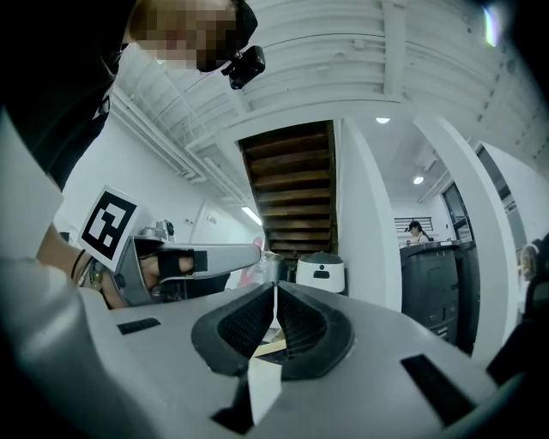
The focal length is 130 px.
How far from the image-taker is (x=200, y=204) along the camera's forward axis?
8.049 feet

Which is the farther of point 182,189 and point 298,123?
point 182,189

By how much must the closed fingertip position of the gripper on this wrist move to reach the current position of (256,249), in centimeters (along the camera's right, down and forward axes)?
(-1.8, -1.3, 5.1)

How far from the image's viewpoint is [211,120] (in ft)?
4.63

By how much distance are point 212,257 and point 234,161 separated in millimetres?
2022

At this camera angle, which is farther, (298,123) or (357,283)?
(298,123)

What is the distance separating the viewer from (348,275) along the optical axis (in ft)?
4.29

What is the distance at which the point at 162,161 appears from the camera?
1.65 meters

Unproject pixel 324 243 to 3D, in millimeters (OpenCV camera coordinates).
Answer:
(903, 461, 2283)

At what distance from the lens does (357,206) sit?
1.06 metres

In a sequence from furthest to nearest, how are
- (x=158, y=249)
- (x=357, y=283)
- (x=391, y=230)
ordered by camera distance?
(x=357, y=283) → (x=391, y=230) → (x=158, y=249)

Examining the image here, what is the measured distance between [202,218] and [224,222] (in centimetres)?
66.1

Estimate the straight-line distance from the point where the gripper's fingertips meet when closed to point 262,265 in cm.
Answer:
147.9

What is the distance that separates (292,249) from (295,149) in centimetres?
174.7

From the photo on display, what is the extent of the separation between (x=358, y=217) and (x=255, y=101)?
1684mm

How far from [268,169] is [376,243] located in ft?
5.20

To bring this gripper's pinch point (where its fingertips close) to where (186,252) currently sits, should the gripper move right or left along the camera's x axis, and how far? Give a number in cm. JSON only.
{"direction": "left", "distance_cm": 7.8}

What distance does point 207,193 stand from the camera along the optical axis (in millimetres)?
2622

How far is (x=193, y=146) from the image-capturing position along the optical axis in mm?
1486

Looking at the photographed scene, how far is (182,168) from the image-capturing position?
6.291 ft

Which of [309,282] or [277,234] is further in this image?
[277,234]

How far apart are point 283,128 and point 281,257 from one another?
1.70 meters

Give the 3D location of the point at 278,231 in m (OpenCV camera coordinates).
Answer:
(0.049, 0.263, 2.452)

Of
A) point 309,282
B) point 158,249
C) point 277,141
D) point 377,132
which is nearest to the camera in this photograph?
point 158,249

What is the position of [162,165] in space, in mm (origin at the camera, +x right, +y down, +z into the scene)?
(-1884, -872, 1659)

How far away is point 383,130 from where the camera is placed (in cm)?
166.6

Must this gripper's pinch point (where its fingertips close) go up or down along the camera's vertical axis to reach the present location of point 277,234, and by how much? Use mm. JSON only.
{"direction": "down", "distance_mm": 260}
